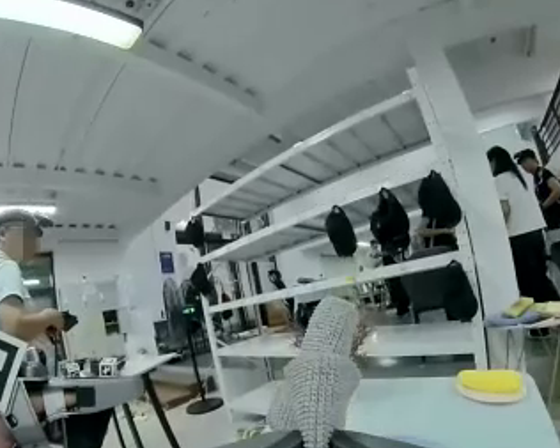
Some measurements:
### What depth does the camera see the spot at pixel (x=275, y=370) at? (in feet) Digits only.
7.8

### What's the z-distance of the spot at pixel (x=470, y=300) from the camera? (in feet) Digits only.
3.0

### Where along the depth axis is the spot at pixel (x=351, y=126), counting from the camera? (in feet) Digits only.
4.9

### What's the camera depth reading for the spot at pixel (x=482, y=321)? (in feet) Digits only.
3.1

